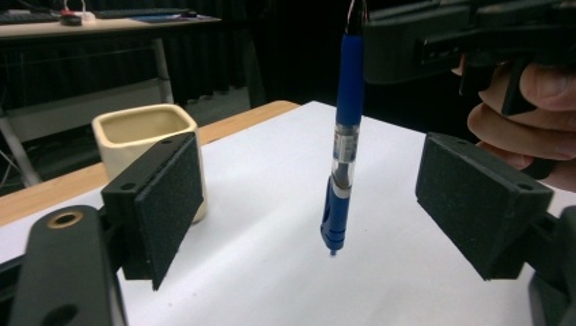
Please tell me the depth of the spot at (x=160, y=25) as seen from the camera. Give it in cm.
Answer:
About 110.9 cm.
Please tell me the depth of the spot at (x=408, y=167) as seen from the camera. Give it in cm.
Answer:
About 41.2 cm.
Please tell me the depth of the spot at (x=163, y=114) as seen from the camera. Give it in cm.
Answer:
About 30.9 cm.
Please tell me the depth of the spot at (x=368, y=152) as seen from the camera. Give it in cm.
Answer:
About 45.1 cm.
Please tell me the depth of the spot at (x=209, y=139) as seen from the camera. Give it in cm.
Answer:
About 52.1 cm.
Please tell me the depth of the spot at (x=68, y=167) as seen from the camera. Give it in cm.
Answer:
About 157.4 cm.
